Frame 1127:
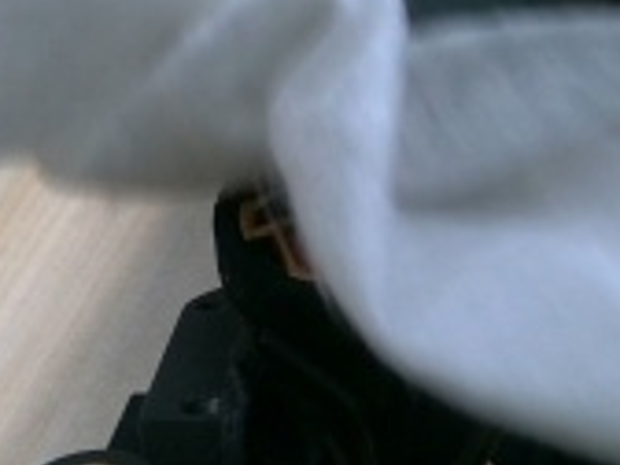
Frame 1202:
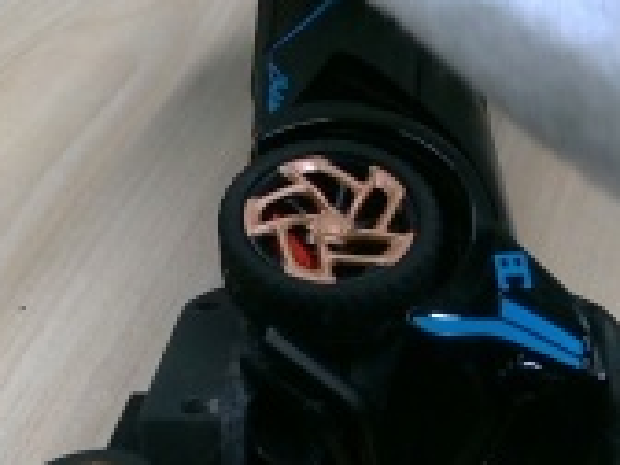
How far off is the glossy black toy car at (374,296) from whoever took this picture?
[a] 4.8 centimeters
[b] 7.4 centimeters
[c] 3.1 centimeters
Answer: [b] 7.4 centimeters
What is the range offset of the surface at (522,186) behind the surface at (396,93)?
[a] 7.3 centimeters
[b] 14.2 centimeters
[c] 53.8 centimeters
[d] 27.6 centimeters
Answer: [a] 7.3 centimeters
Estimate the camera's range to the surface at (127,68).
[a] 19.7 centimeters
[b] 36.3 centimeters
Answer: [a] 19.7 centimeters
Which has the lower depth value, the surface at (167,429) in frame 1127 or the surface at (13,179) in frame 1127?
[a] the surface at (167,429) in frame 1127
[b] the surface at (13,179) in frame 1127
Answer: [a] the surface at (167,429) in frame 1127
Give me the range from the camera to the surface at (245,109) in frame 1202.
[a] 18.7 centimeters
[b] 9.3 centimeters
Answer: [a] 18.7 centimeters
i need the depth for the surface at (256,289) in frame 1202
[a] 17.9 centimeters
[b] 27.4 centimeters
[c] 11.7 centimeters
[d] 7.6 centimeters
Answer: [d] 7.6 centimeters
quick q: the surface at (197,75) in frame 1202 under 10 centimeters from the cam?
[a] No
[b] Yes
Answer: [a] No
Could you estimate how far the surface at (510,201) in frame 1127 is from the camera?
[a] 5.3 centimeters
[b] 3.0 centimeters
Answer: [a] 5.3 centimeters
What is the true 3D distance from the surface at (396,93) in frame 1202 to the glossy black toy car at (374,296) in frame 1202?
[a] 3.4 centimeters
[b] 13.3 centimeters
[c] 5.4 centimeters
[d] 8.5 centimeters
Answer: [a] 3.4 centimeters
